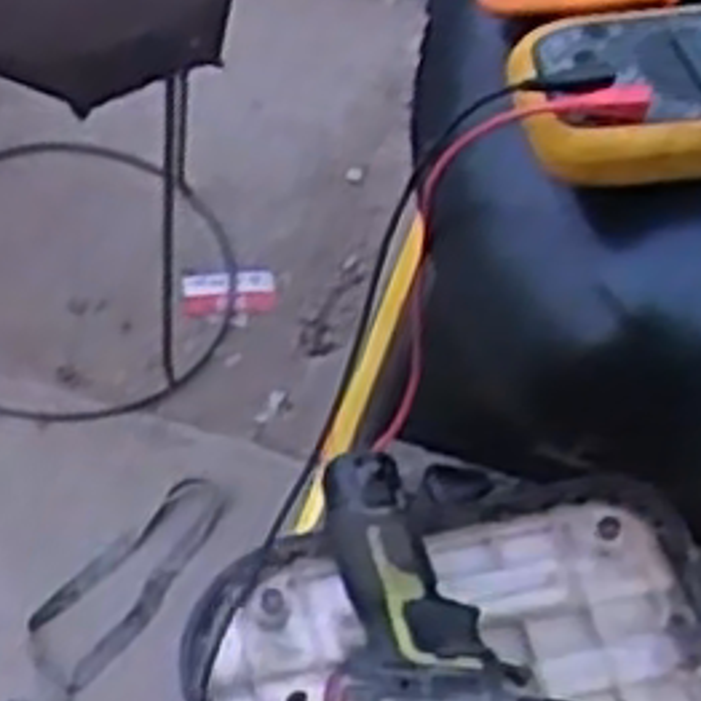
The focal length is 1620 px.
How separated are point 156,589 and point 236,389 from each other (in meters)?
0.236

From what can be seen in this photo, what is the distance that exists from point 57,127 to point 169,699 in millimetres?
612

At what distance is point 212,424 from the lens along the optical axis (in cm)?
145.8

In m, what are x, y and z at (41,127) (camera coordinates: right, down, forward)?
(-0.309, -0.224, 1.602)

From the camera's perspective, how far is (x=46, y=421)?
4.675ft

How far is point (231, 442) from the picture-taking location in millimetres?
1438

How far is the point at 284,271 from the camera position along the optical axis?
1554 mm

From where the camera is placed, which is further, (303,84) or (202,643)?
(303,84)

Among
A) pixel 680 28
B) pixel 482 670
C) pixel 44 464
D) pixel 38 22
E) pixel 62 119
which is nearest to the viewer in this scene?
pixel 680 28

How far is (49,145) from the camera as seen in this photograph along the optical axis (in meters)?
1.616

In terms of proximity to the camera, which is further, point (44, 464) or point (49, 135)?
point (49, 135)

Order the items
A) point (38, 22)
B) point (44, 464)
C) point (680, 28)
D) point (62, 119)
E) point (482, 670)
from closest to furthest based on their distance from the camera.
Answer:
point (680, 28)
point (482, 670)
point (38, 22)
point (44, 464)
point (62, 119)

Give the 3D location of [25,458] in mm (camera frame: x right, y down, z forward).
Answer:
(-286, 96, 1411)

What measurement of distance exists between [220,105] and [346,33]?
0.527 ft

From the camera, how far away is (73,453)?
141.3cm

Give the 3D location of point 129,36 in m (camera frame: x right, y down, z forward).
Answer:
(-0.159, -0.226, 1.155)

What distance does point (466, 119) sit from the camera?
698 millimetres

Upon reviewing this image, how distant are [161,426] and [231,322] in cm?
13.5

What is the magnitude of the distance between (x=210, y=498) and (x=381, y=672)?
1.852 feet

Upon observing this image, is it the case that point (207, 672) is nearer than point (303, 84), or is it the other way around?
point (207, 672)

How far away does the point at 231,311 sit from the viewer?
5.024 ft

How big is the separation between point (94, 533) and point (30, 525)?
6.3 centimetres

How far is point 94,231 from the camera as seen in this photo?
1.639 m
